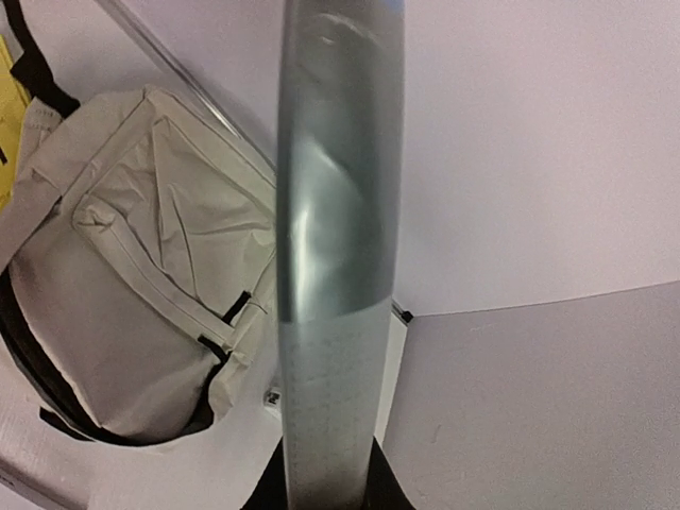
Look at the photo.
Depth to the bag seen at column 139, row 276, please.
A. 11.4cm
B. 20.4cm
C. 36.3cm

C

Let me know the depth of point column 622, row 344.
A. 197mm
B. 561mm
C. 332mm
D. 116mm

B

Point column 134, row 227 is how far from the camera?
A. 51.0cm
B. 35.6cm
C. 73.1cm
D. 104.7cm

B

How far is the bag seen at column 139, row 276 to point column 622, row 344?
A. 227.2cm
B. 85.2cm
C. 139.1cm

B

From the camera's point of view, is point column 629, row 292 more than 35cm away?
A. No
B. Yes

B

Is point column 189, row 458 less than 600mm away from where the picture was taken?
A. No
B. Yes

B

